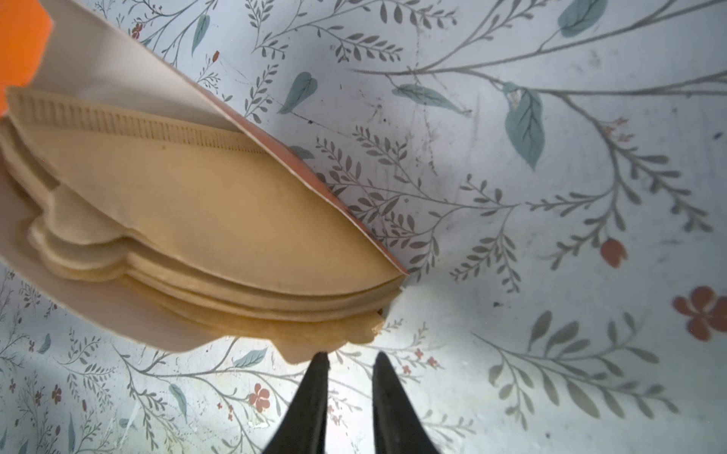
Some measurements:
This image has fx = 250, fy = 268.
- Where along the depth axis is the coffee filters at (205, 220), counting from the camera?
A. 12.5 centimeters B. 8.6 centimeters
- B.
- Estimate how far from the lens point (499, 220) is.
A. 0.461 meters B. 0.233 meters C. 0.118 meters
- C.
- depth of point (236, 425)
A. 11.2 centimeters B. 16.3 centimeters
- B.
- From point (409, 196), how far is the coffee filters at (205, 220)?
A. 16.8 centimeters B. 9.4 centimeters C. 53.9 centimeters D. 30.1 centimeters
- B.
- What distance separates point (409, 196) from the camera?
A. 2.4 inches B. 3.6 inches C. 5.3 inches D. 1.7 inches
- C.
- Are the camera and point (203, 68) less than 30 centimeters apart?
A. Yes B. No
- A.
